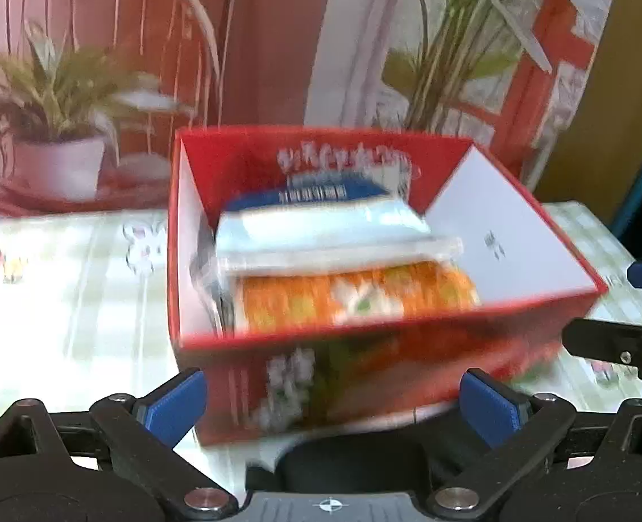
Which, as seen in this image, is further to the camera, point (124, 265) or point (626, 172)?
point (626, 172)

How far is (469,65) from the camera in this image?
488mm

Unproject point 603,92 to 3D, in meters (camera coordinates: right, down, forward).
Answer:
(0.432, -0.264, 0.513)

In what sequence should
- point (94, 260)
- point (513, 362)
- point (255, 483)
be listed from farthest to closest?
point (94, 260) → point (513, 362) → point (255, 483)

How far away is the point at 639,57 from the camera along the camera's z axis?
0.467 meters

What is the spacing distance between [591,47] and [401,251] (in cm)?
45.5

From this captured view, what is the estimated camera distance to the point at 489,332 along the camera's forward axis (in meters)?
0.247

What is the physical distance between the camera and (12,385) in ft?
0.881

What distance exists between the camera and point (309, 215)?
0.321 meters

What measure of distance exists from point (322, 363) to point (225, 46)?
14.27 inches

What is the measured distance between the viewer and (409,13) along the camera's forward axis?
430mm

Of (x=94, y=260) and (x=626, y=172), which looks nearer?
(x=94, y=260)

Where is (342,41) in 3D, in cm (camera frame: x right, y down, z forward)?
(2.4, -25.4, 44.5)

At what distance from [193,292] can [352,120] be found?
1.217 feet

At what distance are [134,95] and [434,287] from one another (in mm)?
383

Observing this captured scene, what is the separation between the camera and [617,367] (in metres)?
0.361

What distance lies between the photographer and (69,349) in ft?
1.006

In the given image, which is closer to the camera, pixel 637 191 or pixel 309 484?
pixel 309 484

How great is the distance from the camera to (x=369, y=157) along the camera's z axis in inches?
15.55

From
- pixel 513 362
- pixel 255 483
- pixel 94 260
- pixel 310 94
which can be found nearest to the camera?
pixel 255 483

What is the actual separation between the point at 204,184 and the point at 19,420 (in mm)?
317

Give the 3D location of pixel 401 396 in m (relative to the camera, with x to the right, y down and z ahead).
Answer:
(0.055, 0.092, 0.278)

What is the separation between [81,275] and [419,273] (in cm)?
31.1
